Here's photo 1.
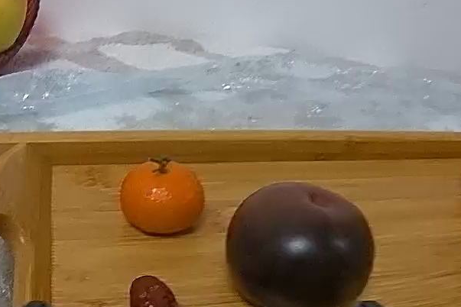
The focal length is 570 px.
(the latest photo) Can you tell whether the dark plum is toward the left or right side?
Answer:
Right
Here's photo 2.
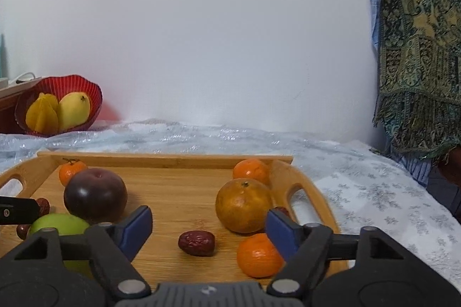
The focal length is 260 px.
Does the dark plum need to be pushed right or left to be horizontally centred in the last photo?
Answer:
Right
